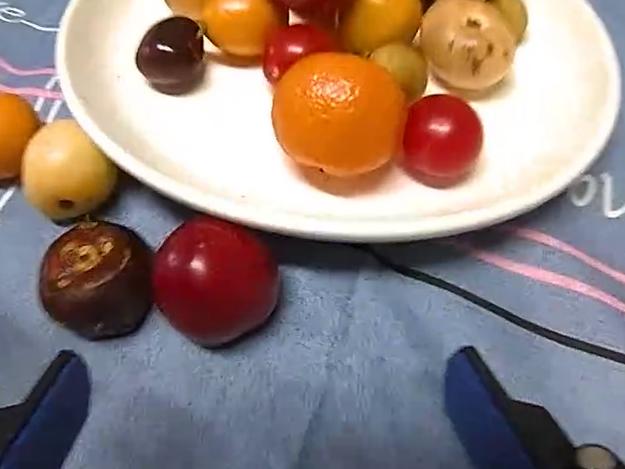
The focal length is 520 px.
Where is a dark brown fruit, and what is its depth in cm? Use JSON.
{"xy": [95, 279], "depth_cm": 15.4}
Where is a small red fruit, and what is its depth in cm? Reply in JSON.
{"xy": [442, 139], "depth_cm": 16.7}
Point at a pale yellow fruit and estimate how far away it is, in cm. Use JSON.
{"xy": [67, 170], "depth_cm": 17.4}
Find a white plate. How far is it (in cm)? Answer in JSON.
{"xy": [570, 139], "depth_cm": 17.2}
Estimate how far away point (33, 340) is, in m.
0.167
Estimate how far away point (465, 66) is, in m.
0.193
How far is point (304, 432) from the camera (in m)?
0.144
